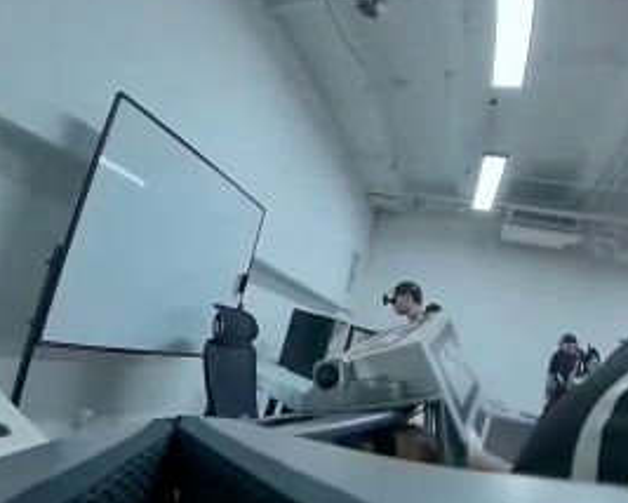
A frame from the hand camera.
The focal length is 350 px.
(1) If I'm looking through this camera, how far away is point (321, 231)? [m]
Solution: 3.60
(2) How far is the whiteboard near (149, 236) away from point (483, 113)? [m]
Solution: 3.45
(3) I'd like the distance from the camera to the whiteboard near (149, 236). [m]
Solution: 1.26
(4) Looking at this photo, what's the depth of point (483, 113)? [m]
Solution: 3.50
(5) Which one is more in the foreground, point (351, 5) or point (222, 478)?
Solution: point (222, 478)
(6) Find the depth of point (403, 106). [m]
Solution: 3.57
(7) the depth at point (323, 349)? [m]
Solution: 2.67
